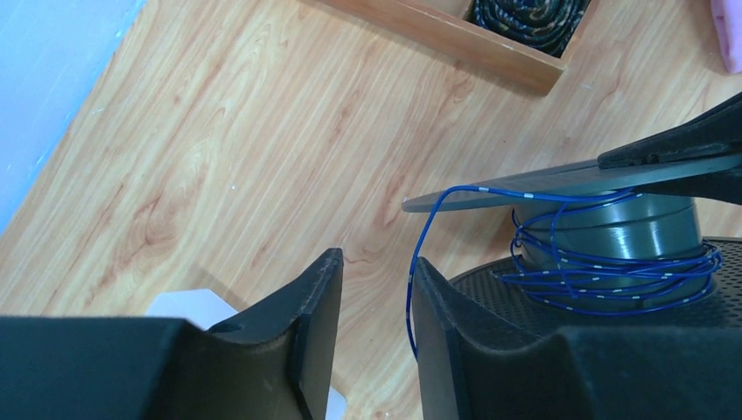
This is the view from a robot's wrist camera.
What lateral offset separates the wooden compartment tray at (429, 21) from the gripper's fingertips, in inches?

1.5 inches to the right

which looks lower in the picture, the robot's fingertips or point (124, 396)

Point (124, 396)

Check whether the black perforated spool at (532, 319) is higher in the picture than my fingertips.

No

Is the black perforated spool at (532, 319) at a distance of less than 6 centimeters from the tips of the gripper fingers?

No

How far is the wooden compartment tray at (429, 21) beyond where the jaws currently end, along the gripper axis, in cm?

Around 23.6 centimeters

